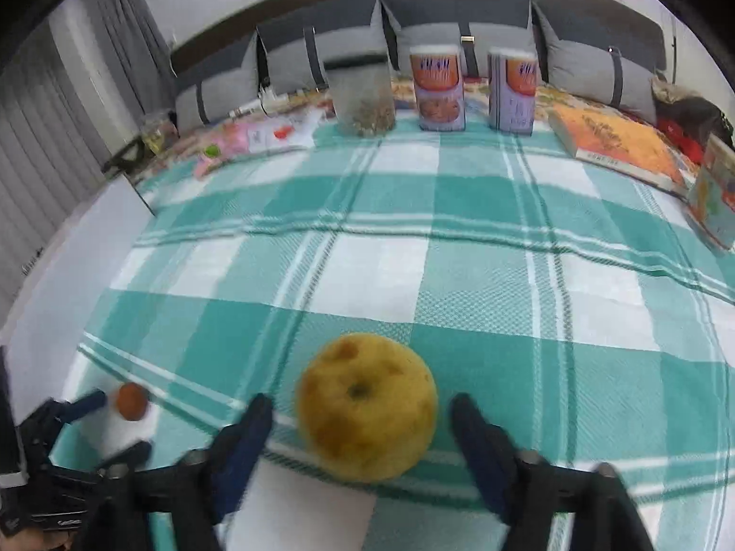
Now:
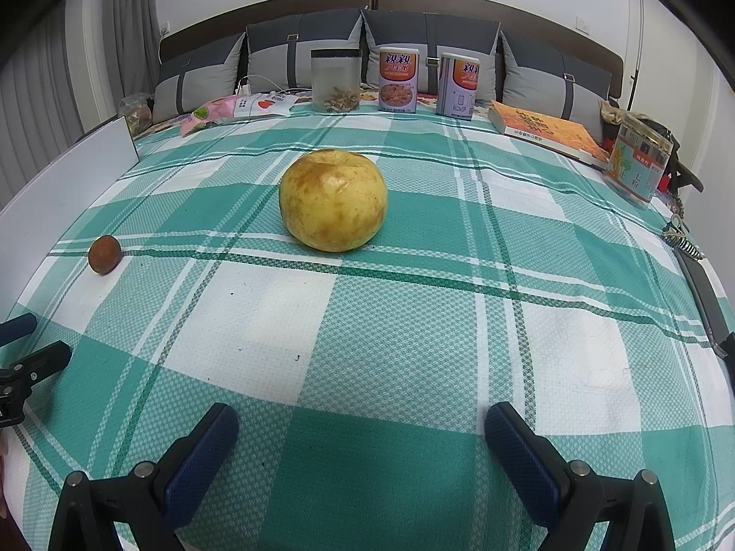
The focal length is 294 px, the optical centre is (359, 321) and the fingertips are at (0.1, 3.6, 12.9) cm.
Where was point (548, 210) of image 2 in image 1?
[635, 331]
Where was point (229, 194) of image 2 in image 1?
[246, 323]
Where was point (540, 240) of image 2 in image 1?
[623, 403]
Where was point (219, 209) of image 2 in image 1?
[238, 352]
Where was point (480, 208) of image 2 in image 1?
[558, 355]
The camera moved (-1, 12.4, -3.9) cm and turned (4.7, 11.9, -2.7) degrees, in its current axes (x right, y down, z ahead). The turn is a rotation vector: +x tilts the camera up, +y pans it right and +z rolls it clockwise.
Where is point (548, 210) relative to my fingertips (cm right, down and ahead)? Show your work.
Same point in image 1: (635, 331)
Lens distortion: too large to triangulate
Depth ≈ 20.7 cm
Right of the camera ≈ 16.7 cm
Down from the camera ≈ -9.8 cm
Offset = (right, down, depth) - fingertips = (16.7, -9.8, 20.7) - (0.1, 3.6, 12.9) = (16.6, -13.4, 7.8) cm
Between the fingers? no
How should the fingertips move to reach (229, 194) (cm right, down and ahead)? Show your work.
Same point in image 1: (246, 323)
Lens distortion: too large to triangulate
Depth ≈ 22.2 cm
Right of the camera ≈ -11.4 cm
Down from the camera ≈ -11.1 cm
Offset = (right, down, depth) - fingertips = (-11.4, -11.1, 22.2) - (0.1, 3.6, 12.9) = (-11.5, -14.7, 9.3) cm
Between the fingers? no
